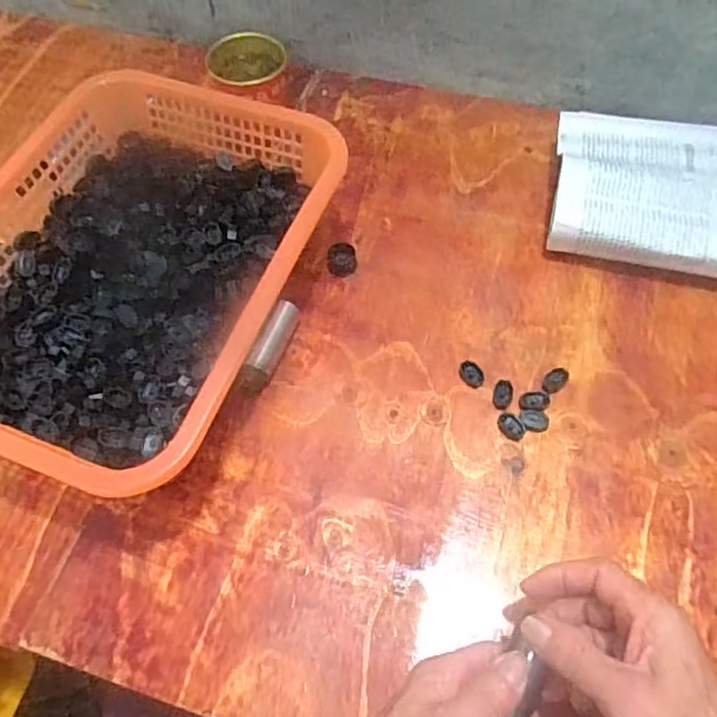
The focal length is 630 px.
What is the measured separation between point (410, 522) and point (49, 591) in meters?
0.251

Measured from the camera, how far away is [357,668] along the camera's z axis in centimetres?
39.8

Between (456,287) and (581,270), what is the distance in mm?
108

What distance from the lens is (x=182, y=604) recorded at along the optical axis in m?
0.421

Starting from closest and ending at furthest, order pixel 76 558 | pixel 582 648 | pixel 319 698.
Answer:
pixel 582 648
pixel 319 698
pixel 76 558

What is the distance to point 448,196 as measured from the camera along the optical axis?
593 mm

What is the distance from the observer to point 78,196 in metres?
0.535

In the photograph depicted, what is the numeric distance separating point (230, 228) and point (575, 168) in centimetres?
29.2

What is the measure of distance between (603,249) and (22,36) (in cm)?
67.5

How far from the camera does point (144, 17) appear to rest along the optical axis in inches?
27.81

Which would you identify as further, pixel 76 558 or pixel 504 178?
pixel 504 178

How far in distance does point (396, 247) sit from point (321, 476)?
0.728 ft

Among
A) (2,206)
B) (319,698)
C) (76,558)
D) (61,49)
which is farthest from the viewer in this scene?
(61,49)

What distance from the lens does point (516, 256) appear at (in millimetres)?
555

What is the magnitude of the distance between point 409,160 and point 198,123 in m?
0.201

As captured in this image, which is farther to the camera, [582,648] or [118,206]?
[118,206]

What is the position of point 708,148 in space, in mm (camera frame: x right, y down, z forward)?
(310, -186, 558)

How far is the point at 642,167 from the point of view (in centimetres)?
52.8

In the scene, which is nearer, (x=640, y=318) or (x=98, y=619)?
(x=98, y=619)

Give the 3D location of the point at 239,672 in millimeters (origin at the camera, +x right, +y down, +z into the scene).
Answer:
(-75, 198, 397)

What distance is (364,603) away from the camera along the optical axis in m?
0.416

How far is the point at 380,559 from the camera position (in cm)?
43.0

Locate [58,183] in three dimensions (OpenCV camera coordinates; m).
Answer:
(-0.252, -0.147, 0.530)
